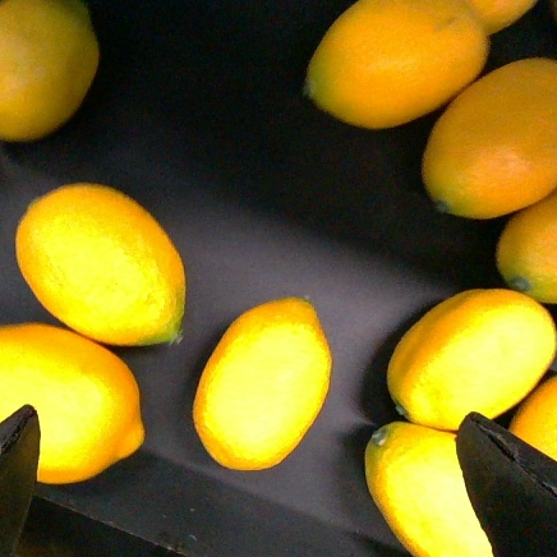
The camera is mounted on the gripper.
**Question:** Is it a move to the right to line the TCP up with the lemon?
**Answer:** Yes

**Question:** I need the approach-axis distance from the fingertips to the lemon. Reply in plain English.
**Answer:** 9.2 cm.

